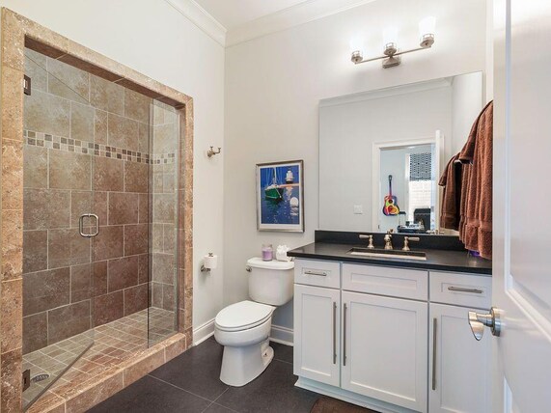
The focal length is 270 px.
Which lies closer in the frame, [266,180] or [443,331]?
[443,331]

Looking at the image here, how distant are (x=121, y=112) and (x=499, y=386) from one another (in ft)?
11.0

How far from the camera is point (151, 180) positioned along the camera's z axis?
2.48m

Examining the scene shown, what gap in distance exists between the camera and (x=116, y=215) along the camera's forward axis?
2.77 metres

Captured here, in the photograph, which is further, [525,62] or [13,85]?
[13,85]

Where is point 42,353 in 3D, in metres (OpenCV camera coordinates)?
(-1.47, 0.93, 1.74)

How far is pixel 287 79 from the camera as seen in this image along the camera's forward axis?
2484 mm

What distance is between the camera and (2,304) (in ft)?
4.13

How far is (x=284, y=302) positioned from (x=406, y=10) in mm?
2433

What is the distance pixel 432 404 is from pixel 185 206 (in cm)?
210

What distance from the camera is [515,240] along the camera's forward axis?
537 mm

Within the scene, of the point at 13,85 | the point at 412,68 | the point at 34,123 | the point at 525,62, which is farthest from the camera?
the point at 412,68

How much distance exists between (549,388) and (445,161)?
1.84 metres

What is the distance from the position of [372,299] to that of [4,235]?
1.90 meters

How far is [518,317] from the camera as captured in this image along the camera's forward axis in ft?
1.68

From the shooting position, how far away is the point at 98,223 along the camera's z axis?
257 centimetres

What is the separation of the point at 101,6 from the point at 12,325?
1.87 metres

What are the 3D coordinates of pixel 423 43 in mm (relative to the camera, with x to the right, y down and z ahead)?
(1027, -1130, 1904)

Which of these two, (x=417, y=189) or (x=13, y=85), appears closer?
(x=13, y=85)

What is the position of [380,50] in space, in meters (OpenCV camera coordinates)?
(0.82, -1.21, 2.13)

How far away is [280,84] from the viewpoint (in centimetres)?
251

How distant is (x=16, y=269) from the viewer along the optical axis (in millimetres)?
1325

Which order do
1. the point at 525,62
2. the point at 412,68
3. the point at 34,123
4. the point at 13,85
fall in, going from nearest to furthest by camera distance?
the point at 525,62, the point at 13,85, the point at 34,123, the point at 412,68
